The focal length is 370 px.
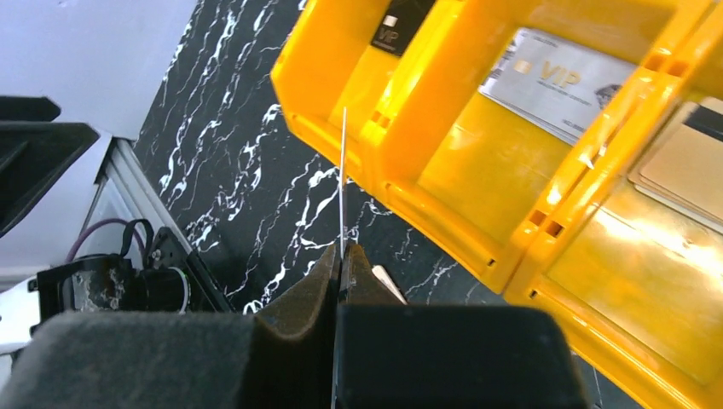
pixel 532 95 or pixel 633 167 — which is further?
pixel 532 95

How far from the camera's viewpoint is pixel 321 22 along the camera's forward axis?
0.302 m

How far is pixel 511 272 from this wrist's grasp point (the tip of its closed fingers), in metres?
0.116

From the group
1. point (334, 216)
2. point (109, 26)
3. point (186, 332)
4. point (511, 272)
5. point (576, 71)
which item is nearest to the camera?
point (186, 332)

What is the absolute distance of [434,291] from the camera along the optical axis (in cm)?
29.8

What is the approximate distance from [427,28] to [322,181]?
0.182 meters

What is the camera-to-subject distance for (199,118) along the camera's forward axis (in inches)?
19.55

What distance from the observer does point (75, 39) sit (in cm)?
48.4

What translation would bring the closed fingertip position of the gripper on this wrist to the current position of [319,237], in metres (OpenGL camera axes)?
(-0.035, -0.011, -0.217)

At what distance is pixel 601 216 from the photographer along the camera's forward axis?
0.784 ft

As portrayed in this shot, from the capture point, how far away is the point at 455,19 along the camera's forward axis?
0.730ft

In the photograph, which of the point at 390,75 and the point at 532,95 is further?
the point at 390,75

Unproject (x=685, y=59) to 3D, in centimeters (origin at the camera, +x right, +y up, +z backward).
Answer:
(14.5, 6.7, -16.4)

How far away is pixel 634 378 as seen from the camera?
19.5cm

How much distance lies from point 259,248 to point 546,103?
31.2 centimetres

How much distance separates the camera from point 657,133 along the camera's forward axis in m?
0.223

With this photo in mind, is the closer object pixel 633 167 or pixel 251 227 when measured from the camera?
pixel 633 167

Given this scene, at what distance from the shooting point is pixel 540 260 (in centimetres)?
18.9

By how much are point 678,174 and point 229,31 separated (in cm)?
49.3

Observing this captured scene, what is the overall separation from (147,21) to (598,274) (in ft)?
2.051

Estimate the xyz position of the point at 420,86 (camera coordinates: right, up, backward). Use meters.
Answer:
(0.038, 0.079, -0.238)

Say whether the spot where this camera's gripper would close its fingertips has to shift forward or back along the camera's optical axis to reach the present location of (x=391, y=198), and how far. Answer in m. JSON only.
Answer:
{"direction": "forward", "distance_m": 0.130}

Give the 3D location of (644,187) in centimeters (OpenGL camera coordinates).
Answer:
(17.3, 1.3, -22.3)

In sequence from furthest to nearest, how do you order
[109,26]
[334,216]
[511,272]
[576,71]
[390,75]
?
[109,26], [334,216], [390,75], [576,71], [511,272]

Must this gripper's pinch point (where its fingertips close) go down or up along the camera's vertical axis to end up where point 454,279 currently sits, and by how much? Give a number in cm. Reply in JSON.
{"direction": "down", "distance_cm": 3.8}

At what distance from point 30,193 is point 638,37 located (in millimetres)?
363
